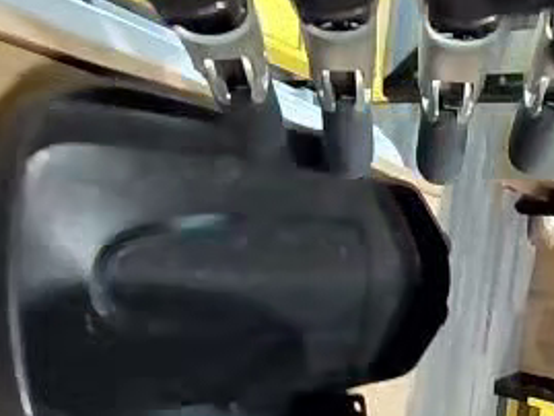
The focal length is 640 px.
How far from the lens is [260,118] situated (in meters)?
0.155

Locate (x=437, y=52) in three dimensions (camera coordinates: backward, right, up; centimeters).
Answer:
(-13.5, 3.3, 3.1)

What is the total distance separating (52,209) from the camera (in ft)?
0.599

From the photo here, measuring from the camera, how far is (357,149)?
158 millimetres

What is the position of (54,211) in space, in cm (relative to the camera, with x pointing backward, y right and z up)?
(-18.2, -5.6, -0.2)

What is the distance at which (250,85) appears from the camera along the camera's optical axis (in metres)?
0.146

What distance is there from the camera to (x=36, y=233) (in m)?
0.183

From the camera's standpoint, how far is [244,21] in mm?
127

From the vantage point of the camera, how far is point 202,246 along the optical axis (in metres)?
0.210

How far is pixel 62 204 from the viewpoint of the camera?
18.3 cm

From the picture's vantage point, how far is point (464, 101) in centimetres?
15.1
